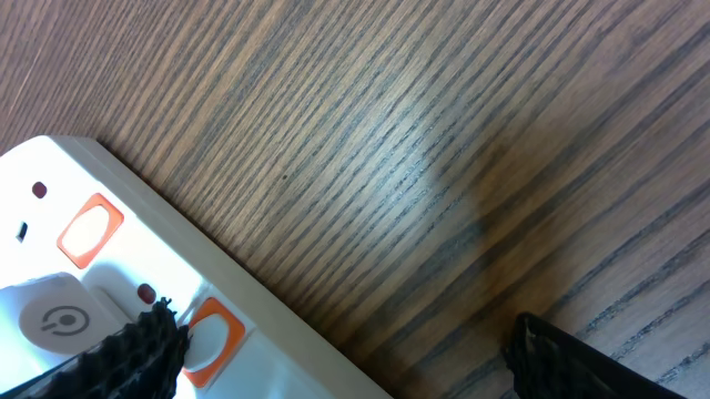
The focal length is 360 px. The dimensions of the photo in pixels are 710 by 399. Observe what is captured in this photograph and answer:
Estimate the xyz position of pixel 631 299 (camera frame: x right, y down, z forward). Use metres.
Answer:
(0.070, 0.026, 0.090)

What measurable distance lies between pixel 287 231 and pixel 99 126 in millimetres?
92

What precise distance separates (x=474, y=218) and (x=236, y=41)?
3.74 inches

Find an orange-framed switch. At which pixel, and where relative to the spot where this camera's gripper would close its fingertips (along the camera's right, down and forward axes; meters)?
[213, 335], offset (-0.040, 0.005, 0.010)

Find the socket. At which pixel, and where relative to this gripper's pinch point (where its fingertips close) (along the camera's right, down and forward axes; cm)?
(266, 371), offset (-2.4, 1.4, 0.5)

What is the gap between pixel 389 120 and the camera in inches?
4.15

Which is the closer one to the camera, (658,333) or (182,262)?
(658,333)

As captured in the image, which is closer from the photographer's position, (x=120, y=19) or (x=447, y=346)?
(x=447, y=346)

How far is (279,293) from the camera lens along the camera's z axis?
0.121 metres

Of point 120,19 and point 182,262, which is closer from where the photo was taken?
point 182,262

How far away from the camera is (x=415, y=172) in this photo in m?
0.104

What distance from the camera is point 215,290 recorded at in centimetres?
10.7

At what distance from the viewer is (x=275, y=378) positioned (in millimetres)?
100

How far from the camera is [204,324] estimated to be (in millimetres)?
105

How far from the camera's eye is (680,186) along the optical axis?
85 mm

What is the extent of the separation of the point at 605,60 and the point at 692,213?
0.138ft

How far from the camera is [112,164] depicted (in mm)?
130

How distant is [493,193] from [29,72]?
0.192 meters

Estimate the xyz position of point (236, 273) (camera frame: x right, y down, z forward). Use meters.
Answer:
(-0.038, 0.025, 0.119)
